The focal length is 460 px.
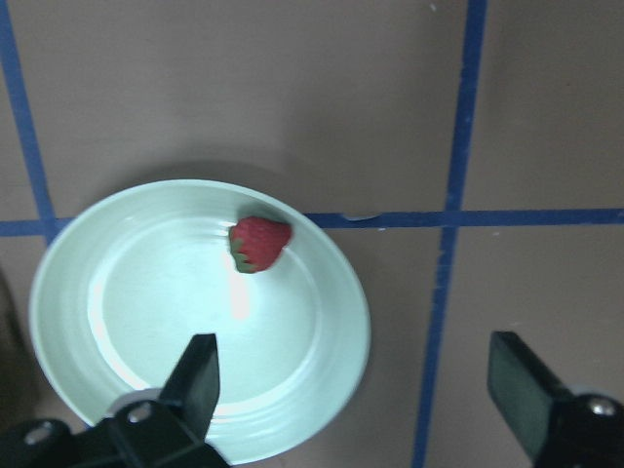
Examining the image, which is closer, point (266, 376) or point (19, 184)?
point (19, 184)

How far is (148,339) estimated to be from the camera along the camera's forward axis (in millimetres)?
291

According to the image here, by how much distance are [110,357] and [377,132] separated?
0.218m

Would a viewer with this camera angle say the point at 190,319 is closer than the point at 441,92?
No

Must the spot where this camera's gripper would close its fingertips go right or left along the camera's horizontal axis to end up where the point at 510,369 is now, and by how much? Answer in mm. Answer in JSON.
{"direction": "right", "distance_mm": 42}

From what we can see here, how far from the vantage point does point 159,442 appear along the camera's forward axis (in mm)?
88

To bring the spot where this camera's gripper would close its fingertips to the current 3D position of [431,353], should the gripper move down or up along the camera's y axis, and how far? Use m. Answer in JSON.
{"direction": "down", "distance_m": 0.042}

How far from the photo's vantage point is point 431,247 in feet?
0.901

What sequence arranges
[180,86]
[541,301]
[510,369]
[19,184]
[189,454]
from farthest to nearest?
[541,301] → [19,184] → [180,86] → [510,369] → [189,454]

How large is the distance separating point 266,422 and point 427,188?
0.616ft

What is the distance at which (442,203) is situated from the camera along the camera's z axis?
0.264 metres

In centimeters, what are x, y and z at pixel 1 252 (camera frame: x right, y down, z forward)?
(-19.4, 1.2, 27.6)

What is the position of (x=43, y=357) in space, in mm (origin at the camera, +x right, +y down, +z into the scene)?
(-163, 74, 268)

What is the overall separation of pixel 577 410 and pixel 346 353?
0.634 ft

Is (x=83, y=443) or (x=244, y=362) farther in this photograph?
(x=244, y=362)

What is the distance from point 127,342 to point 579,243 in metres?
0.287

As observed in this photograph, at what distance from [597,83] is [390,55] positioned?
0.111 metres

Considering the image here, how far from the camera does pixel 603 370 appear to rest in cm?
30.9

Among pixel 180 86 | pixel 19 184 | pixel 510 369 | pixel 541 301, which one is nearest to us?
pixel 510 369

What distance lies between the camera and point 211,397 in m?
0.134

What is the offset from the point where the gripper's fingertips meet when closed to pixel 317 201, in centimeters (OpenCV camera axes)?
(-1.3, -5.7, 10.5)

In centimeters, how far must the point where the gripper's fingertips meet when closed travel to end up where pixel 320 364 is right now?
14.3

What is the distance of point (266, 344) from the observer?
29.4 cm

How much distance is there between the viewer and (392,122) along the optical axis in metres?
0.247

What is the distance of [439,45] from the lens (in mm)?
233

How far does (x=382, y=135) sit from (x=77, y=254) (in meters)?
0.184

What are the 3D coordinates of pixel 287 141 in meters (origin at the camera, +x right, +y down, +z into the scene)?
(-0.018, -0.050, 0.251)
